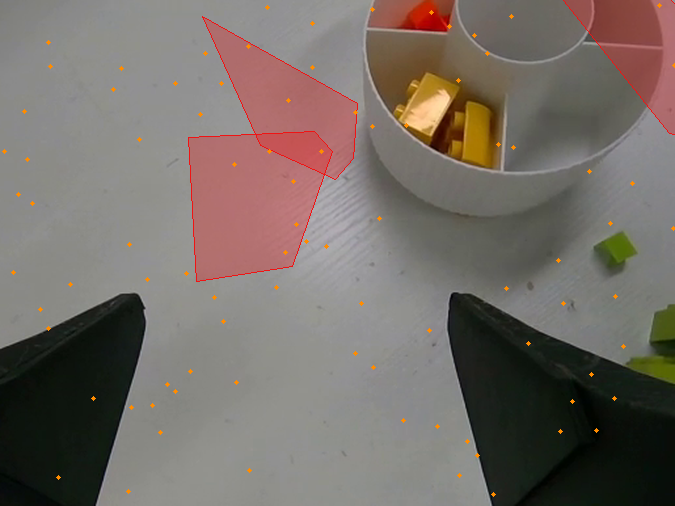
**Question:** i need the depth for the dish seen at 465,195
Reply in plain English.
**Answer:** The range from the camera to the dish seen at 465,195 is 28.0 cm.

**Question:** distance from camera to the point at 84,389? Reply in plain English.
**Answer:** The picture puts the point at 84,389 at a depth of 11.1 cm.

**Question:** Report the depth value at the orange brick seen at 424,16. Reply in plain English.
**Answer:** The depth of the orange brick seen at 424,16 is 32.2 cm.

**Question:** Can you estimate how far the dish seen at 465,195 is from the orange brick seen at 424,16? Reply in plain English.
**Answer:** The orange brick seen at 424,16 and the dish seen at 465,195 sit about 12.6 cm from each other.

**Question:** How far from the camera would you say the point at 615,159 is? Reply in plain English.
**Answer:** Seen from the camera, the point at 615,159 lies at a depth of 34.2 cm.

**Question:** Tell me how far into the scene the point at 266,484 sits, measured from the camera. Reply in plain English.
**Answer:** The range from the camera to the point at 266,484 is 30.3 cm.

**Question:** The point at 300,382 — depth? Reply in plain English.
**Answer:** In camera coordinates, the point at 300,382 has a depth of 31.6 cm.

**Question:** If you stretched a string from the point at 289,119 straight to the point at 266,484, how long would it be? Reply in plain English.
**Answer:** The point at 289,119 and the point at 266,484 are 23.8 cm apart.

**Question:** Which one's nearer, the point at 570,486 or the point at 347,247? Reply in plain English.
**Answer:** Looking at the point at 570,486 and the point at 347,247, the camera sits closer to the point at 570,486.

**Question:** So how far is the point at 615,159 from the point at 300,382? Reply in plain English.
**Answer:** The real-world distance between the point at 615,159 and the point at 300,382 is approximately 24.9 cm.

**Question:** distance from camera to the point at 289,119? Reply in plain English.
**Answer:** Seen from the camera, the point at 289,119 lies at a depth of 35.9 cm.

